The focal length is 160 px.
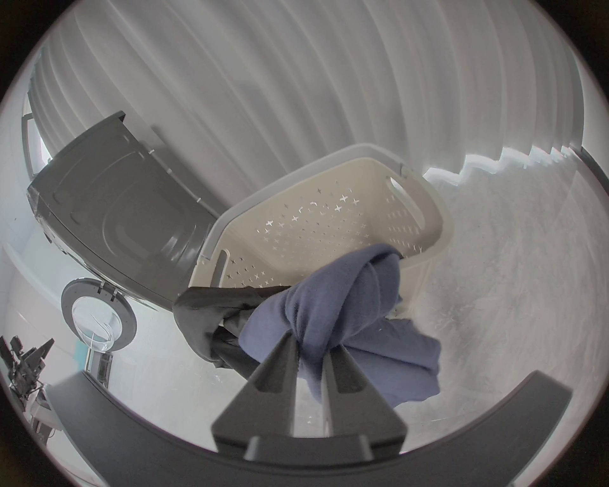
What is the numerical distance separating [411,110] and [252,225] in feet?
1.95

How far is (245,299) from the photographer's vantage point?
21.0 centimetres

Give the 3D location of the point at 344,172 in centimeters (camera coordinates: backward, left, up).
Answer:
(-29.7, -7.4, 13.3)

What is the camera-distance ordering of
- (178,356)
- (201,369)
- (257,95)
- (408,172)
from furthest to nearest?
1. (178,356)
2. (201,369)
3. (257,95)
4. (408,172)

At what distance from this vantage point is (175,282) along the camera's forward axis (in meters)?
0.41

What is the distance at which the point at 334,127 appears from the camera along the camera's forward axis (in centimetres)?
47.8

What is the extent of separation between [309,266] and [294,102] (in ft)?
1.76

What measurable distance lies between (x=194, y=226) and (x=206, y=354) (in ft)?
1.58

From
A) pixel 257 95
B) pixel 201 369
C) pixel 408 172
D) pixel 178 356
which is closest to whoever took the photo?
pixel 408 172

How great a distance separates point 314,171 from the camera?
30.0 centimetres

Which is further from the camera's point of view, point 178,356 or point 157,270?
point 178,356

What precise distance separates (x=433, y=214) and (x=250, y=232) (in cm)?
38.0

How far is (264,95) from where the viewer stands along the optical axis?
1.258 feet

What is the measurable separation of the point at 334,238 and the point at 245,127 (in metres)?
0.52

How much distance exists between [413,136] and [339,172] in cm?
40.6

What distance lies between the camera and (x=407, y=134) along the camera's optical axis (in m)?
0.44

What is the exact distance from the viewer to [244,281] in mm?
384

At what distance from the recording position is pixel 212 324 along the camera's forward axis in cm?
18.0

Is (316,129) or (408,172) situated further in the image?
(316,129)

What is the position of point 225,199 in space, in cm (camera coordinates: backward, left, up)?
(-72.5, 38.1, 20.4)

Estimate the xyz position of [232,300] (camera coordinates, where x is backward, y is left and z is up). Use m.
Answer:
(-0.204, 0.098, -0.078)

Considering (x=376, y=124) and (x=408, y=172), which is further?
(x=376, y=124)

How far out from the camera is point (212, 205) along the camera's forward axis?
24.48 inches
